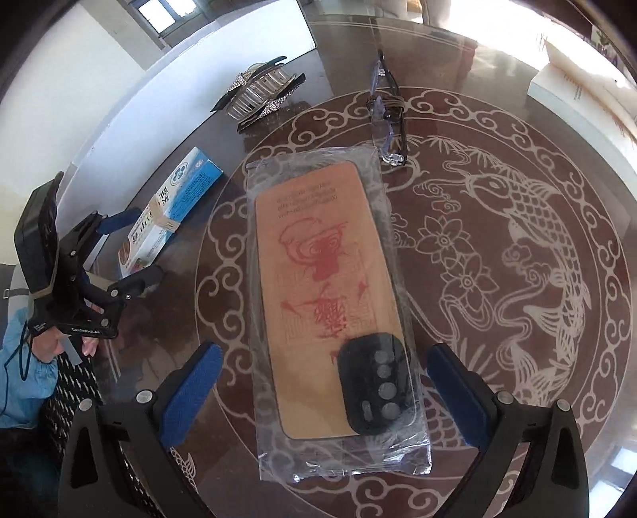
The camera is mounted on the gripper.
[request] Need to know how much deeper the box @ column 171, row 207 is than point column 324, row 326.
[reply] ~7 centimetres
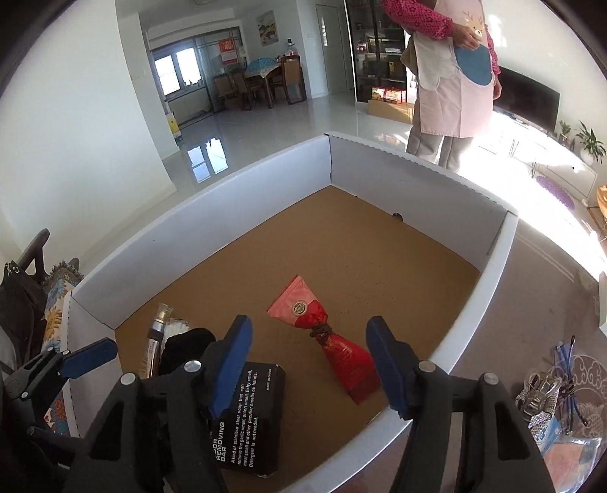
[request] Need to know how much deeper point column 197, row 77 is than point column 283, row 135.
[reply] ~83 centimetres
